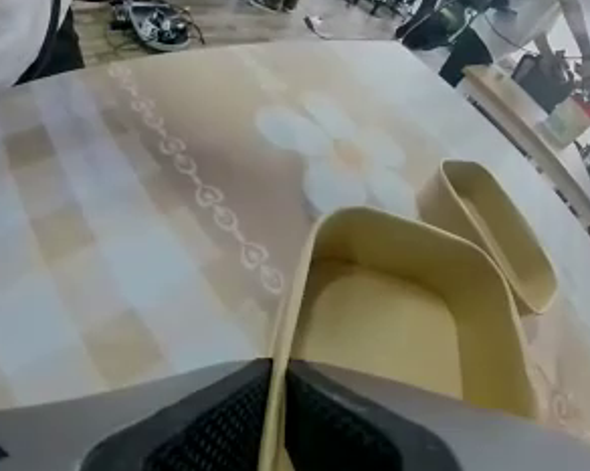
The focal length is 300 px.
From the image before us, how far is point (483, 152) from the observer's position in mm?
479

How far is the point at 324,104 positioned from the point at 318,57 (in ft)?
0.418

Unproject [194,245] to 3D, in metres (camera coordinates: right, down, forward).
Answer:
(-0.060, 0.007, 0.177)

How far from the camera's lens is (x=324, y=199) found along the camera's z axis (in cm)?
24.5

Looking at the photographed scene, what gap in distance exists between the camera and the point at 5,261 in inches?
4.80

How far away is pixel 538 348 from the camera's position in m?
0.270

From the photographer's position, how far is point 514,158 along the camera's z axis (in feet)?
1.835

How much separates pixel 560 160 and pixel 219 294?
1.327 meters

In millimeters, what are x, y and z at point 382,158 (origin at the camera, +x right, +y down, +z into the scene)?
(95, -82, 317)

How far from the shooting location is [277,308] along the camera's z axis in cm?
17.9

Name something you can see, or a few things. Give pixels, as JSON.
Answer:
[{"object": "thin yellow wall", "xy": [283, 362]}]

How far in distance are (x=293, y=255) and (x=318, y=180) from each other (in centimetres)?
8.0

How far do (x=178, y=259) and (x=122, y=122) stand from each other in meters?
0.120

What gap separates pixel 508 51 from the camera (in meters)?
1.264

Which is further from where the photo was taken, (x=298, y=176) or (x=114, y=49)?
(x=114, y=49)

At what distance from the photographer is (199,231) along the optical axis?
183mm

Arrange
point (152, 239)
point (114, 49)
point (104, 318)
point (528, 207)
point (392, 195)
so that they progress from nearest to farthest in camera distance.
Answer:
point (104, 318) < point (152, 239) < point (392, 195) < point (528, 207) < point (114, 49)

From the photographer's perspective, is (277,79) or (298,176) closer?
(298,176)
